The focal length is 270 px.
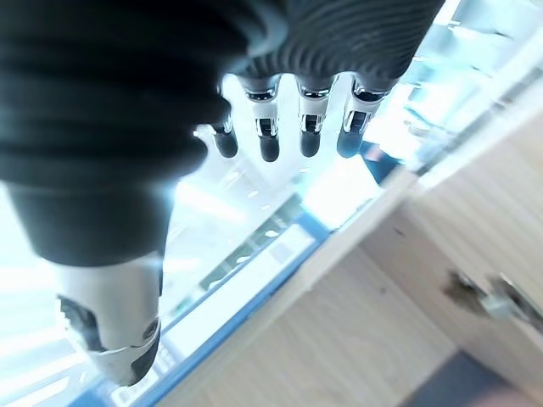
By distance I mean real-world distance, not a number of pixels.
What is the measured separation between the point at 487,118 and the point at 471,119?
0.011 meters

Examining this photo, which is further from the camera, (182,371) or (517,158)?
(182,371)

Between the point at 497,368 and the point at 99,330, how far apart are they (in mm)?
522

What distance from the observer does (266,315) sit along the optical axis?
0.290 meters

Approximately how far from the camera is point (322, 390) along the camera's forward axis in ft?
1.843

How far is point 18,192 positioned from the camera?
0.050 meters

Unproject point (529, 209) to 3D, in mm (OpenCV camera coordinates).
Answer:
(164, -4, 160)

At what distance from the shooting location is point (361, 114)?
0.470 feet

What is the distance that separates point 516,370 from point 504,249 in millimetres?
243

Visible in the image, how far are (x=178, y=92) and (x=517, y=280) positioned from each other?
10.81 inches

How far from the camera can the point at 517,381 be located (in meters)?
0.347

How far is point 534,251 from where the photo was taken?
6.91 inches

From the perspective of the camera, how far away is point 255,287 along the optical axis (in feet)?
0.882

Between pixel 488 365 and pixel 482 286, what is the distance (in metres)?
0.291

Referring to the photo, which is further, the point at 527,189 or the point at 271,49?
the point at 527,189

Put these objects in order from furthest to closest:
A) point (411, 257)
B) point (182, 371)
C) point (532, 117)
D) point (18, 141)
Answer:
point (411, 257)
point (182, 371)
point (532, 117)
point (18, 141)

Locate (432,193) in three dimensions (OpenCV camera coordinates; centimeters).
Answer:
(14.3, -1.8, 22.0)

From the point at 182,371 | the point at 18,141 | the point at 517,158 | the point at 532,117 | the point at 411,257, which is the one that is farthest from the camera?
the point at 411,257

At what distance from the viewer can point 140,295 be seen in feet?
0.262

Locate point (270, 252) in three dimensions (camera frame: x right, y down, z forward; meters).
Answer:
(0.012, 0.038, 0.283)

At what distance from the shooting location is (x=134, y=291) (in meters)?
0.076

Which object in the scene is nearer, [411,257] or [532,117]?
[532,117]

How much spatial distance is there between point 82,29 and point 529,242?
0.822 feet
